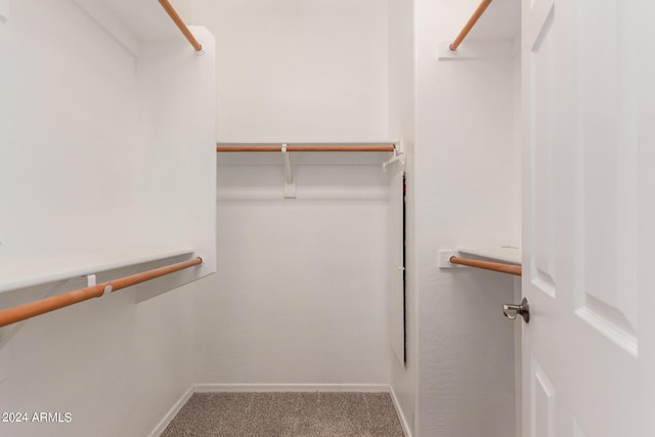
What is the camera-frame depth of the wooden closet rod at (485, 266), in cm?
129.4
